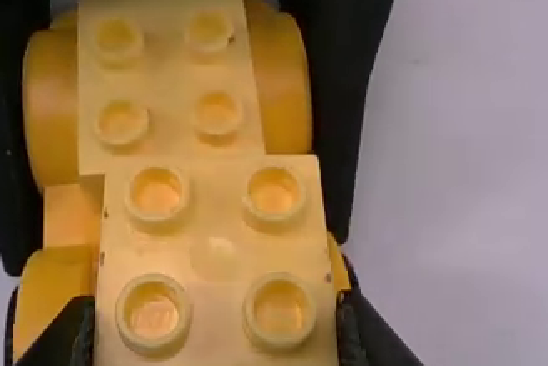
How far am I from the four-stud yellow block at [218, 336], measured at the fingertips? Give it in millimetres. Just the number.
10

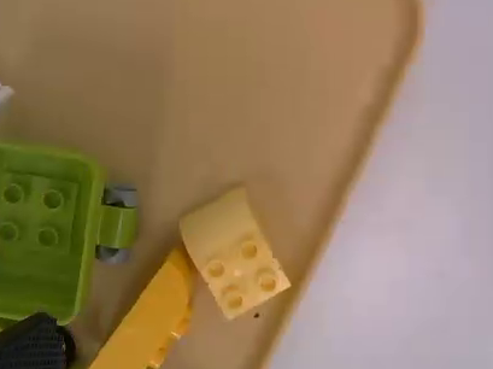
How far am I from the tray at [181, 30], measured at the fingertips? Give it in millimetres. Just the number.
160

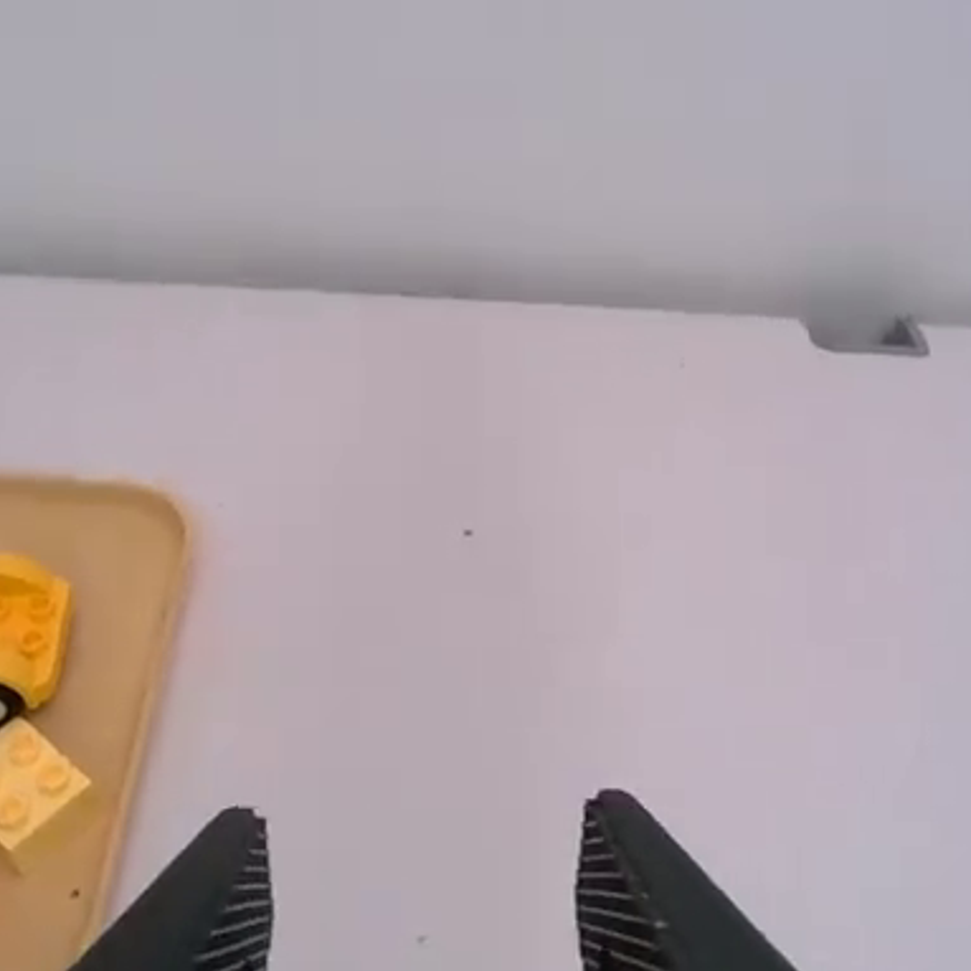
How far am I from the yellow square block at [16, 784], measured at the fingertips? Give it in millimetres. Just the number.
266

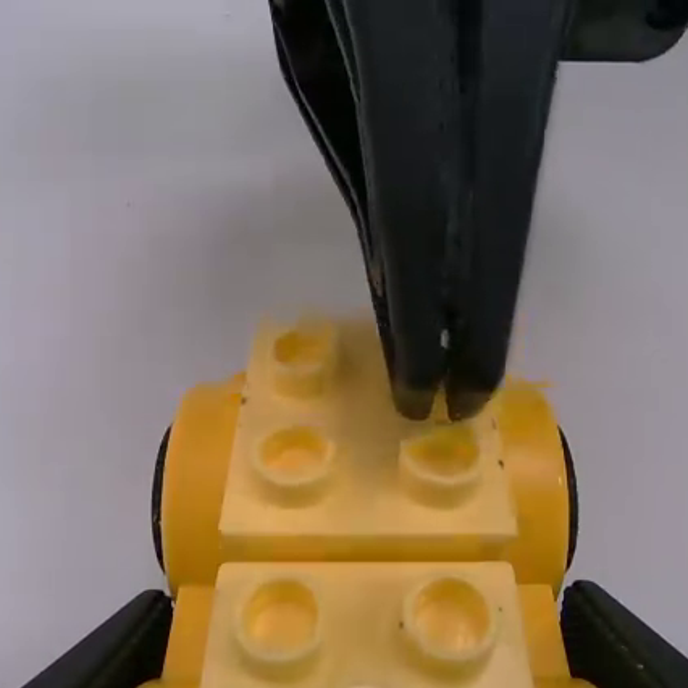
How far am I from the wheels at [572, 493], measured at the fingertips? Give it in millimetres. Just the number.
36

